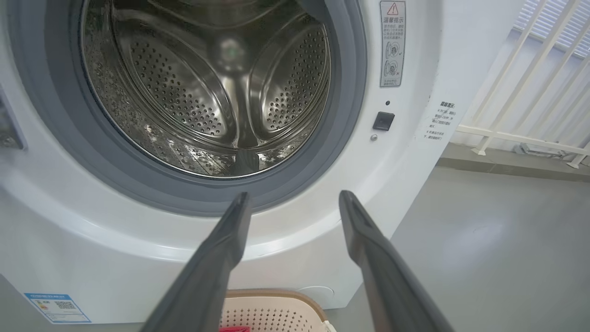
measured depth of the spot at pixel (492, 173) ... 149.0 centimetres.
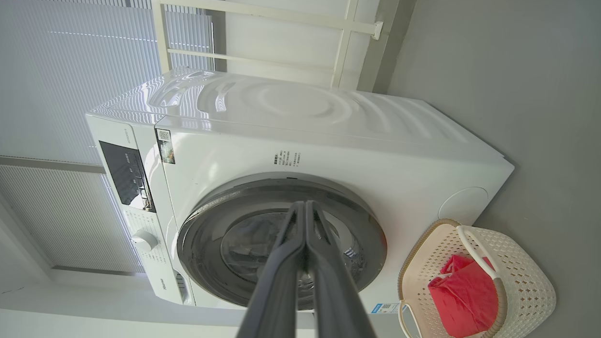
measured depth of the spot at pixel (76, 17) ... 108.2 centimetres.
